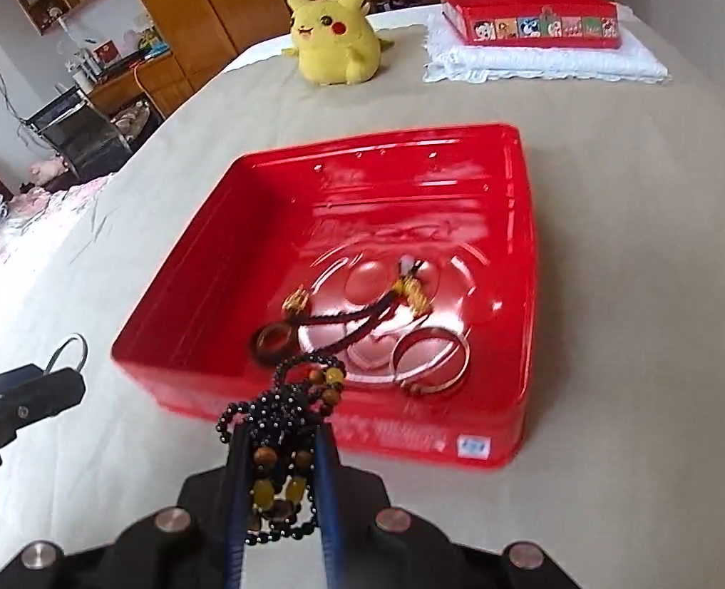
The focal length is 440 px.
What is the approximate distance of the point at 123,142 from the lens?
2.021m

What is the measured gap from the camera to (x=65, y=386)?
0.161 metres

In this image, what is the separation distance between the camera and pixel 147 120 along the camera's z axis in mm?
2226

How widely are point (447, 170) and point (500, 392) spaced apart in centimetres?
18.9

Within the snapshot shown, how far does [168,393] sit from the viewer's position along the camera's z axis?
0.254 meters

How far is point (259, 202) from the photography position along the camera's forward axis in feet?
1.322

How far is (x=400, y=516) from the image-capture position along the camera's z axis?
7.7cm

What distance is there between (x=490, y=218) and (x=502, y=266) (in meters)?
0.054

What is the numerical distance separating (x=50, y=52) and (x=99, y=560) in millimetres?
3611

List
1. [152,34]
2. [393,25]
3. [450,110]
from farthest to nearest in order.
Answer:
1. [152,34]
2. [393,25]
3. [450,110]

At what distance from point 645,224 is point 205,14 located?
2.278 meters

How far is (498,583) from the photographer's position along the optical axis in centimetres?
6.4

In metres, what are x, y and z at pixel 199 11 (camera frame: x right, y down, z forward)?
(-0.748, -1.488, 1.795)

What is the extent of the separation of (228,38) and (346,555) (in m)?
2.406

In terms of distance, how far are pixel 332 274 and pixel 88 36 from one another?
340.4cm

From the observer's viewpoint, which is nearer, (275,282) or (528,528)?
(528,528)

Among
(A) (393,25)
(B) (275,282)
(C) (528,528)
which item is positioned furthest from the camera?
(A) (393,25)

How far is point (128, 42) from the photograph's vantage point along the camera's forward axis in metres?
2.472

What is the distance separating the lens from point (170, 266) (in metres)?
0.305

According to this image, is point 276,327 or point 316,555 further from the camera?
point 276,327

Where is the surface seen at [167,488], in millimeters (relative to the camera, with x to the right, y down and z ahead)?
(-125, 128, 247)

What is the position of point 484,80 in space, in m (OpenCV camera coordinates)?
(0.169, -0.279, 0.510)

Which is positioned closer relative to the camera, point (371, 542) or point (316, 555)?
point (371, 542)
